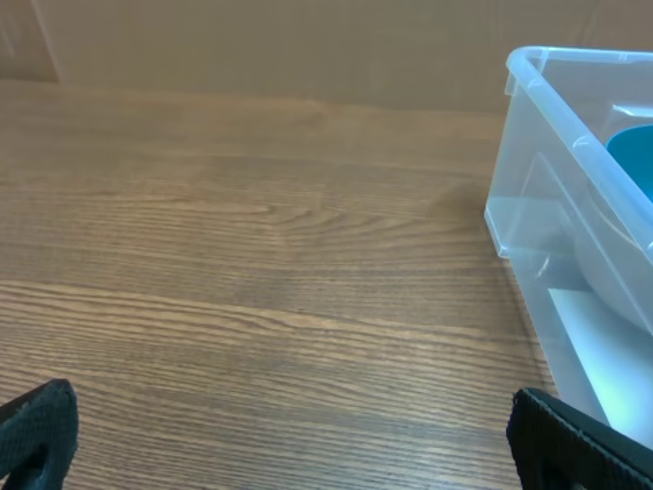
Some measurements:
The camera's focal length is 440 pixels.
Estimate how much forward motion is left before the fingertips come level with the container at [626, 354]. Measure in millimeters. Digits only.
149
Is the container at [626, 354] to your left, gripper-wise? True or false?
False
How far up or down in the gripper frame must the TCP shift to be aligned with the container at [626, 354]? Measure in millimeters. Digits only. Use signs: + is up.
-112
